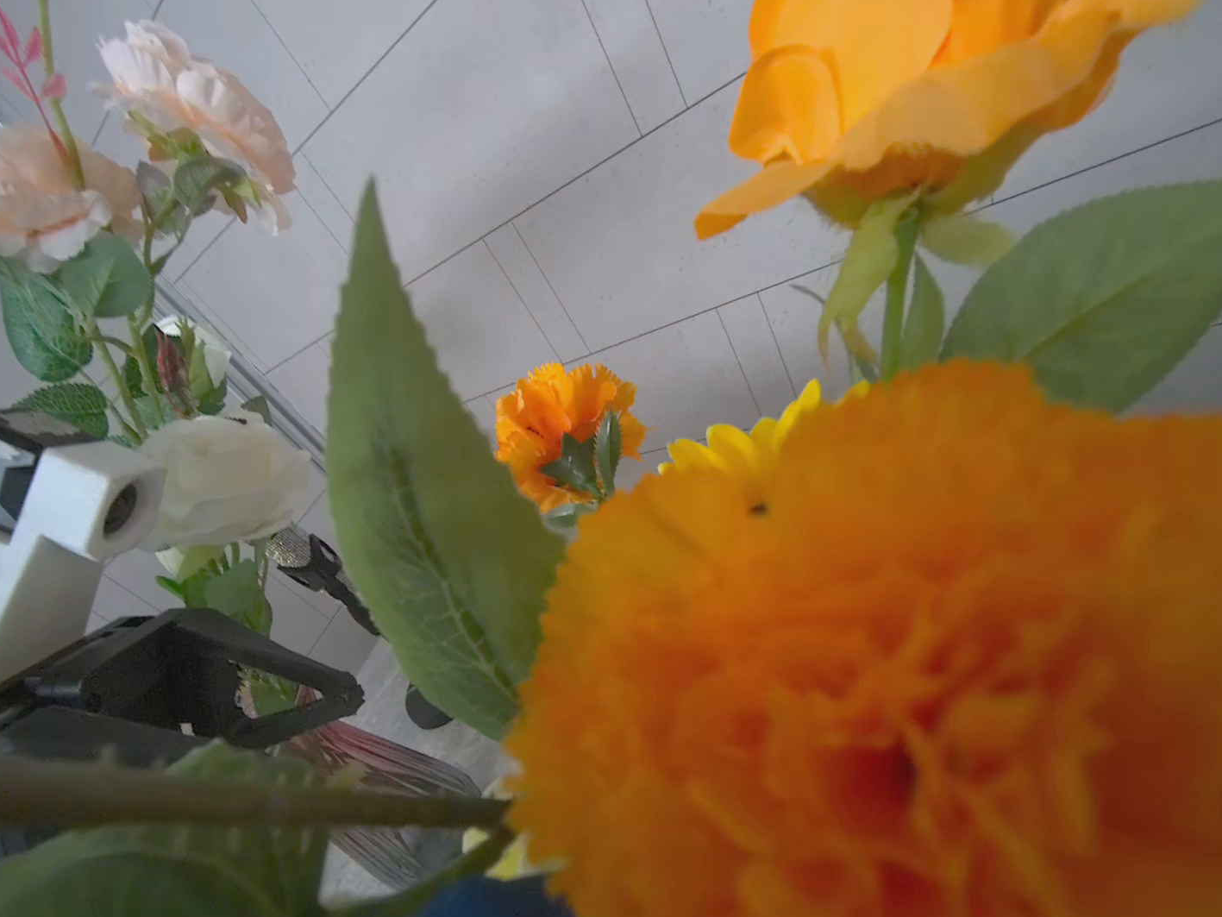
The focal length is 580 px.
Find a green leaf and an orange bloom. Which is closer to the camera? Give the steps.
Green leaf: at (1117, 283), depth ≈ 10.6 cm
Orange bloom: at (560, 401), depth ≈ 23.6 cm
Depths: 10.6 < 23.6
Answer: green leaf
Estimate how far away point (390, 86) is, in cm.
45.3
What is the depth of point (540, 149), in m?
0.447
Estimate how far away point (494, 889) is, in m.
0.072
